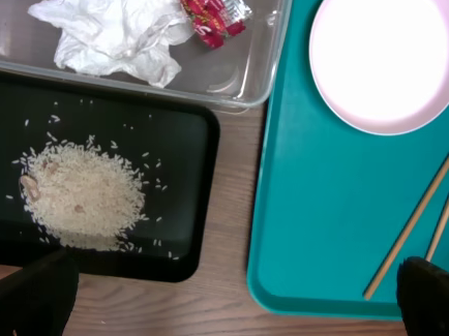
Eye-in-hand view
Query: Would light from a torch held at the rice @ (87, 213) have to travel right or left across the picture to reach the red wrapper @ (218, 10)?
Result: Right
Query: Scanning sideways across the image, starting from which edge, right or left, would the rice @ (87, 213) turn up later?
Result: Right
